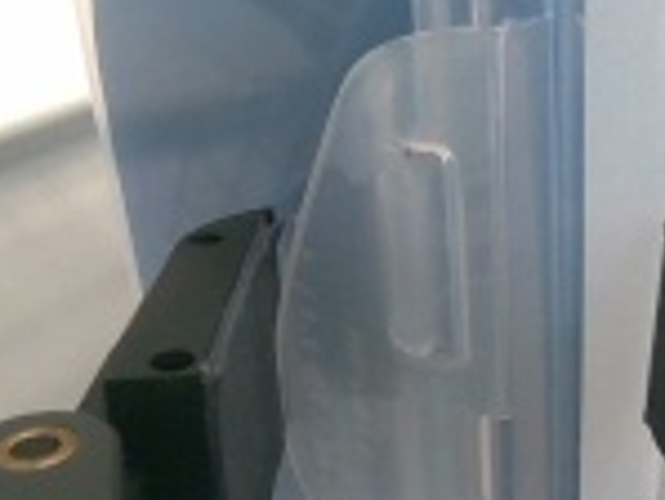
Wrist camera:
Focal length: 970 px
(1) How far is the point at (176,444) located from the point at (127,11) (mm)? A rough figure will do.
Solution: The Euclidean distance from the point at (176,444) to the point at (127,11) measures 82 millimeters.
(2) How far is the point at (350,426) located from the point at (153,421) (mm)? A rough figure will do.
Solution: The Euclidean distance from the point at (350,426) to the point at (153,421) measures 61 millimeters.
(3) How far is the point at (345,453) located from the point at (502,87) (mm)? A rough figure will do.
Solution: The Euclidean distance from the point at (345,453) to the point at (502,87) measures 64 millimeters.
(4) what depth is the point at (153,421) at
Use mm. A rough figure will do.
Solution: By my estimate, the point at (153,421) is 80 millimeters from the camera.
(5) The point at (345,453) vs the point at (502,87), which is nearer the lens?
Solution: Measured from the camera, the closer of the point at (345,453) and the point at (502,87) is the point at (502,87).
